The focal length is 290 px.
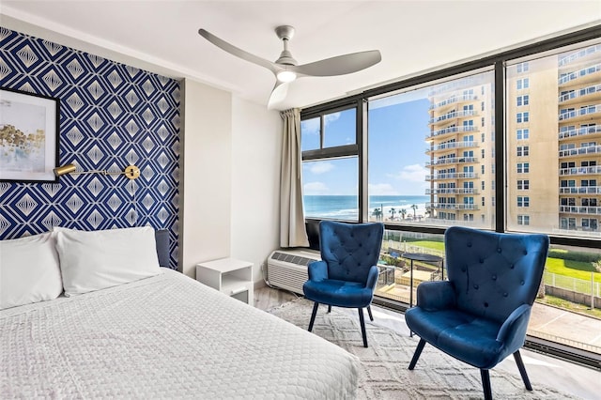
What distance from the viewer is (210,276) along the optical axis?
115 inches

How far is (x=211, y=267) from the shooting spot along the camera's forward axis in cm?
296

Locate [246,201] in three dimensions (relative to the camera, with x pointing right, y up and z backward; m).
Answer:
(-0.70, -0.02, -3.75)

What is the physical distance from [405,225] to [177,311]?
2433 mm

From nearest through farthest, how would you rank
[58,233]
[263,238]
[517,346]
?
[517,346] < [58,233] < [263,238]

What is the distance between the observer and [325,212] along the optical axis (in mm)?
4102

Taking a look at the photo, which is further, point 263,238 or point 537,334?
point 263,238

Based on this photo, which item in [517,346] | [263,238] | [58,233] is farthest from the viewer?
[263,238]

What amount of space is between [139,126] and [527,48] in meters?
3.47

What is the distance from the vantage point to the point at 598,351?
214 cm

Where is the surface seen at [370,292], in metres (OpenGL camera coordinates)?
(0.60, -0.80, -2.48)

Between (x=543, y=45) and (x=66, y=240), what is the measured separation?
394cm

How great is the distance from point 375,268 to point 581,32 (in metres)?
2.40

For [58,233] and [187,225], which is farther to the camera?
[187,225]

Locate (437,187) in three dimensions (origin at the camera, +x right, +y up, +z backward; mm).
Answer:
(1430, 133, -3012)

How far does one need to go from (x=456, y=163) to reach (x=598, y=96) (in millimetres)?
1068

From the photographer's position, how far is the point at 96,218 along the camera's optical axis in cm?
248

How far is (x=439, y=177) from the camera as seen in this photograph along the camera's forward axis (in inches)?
118

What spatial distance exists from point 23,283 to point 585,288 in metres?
4.00

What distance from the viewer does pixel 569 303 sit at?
7.68ft

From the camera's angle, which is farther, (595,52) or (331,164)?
(331,164)

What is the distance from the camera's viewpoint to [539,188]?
241 centimetres

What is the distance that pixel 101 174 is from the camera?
8.26 ft
